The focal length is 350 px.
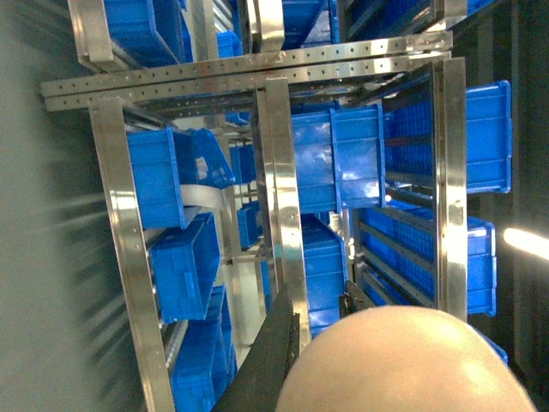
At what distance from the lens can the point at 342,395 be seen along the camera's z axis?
6.4 cm

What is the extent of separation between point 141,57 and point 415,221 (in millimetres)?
1238

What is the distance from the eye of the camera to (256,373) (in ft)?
0.219

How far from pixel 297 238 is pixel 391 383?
1.096 meters

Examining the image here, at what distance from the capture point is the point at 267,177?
1142mm

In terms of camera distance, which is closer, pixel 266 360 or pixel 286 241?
pixel 266 360

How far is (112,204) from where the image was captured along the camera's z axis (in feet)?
3.799

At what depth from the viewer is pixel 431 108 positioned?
1112 millimetres

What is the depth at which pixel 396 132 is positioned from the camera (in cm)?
151.8

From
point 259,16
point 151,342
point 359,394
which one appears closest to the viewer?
point 359,394

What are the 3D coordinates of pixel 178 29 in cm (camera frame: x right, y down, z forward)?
(-47.5, -84.4, 156.9)

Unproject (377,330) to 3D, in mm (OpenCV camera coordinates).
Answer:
(21, 25, 75)

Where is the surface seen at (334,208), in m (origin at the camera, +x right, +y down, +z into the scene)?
(0.178, -0.021, 1.191)

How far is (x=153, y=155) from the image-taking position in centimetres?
117.1

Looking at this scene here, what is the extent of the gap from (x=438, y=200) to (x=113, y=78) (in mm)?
1203

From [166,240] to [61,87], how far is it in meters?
0.682

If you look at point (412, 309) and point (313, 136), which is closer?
point (412, 309)

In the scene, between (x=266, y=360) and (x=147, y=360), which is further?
(x=147, y=360)

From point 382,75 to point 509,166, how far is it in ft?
1.703

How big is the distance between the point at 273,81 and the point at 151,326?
3.108 feet

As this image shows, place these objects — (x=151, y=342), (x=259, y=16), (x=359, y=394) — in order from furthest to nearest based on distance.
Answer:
1. (x=151, y=342)
2. (x=259, y=16)
3. (x=359, y=394)

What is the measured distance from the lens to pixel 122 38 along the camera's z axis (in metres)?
1.133

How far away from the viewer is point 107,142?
113.8 cm
